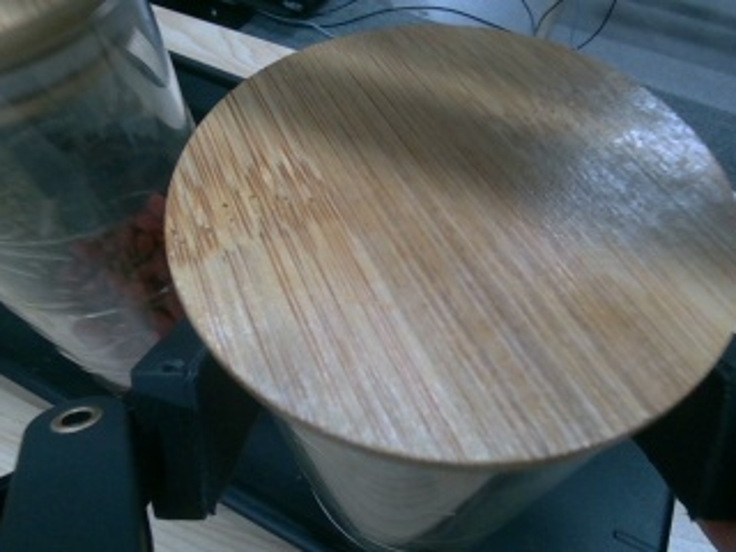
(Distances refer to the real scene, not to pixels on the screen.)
(1) Distance, point x=35, y=240 to point x=484, y=290? Round it.
Solution: 0.10 m
(2) Report the depth value at point x=440, y=150. Round it.
Solution: 0.07 m
(3) What is the distance between the camera and point x=297, y=500? Round it.
Solution: 0.19 m
(4) What's the length of the vector from point x=385, y=104 to point x=297, y=500? Round it.
Solution: 0.16 m
(5) At what distance from the camera does point x=70, y=334 appear? Round it.
Solution: 0.14 m
(6) Find the real distance, not the image one, between point x=440, y=150 and point x=70, y=334. Round it.
Solution: 0.12 m
(7) How far is point x=385, y=104 from where the picture was taken? Round it.
Solution: 0.08 m
(8) What is the distance between the camera and point x=500, y=228? Round it.
Solution: 0.06 m
